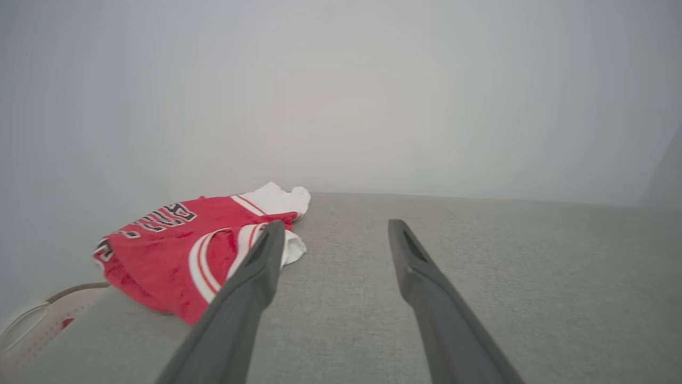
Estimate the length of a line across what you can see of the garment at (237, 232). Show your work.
Actual size ≈ 29.1 cm
Opposite edges: (125, 292), (309, 195)
Apparent size = √((309 - 125)² + (292 - 195)²) = 208 px
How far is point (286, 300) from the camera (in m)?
0.274
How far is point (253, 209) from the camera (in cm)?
41.8
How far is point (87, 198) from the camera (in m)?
0.659
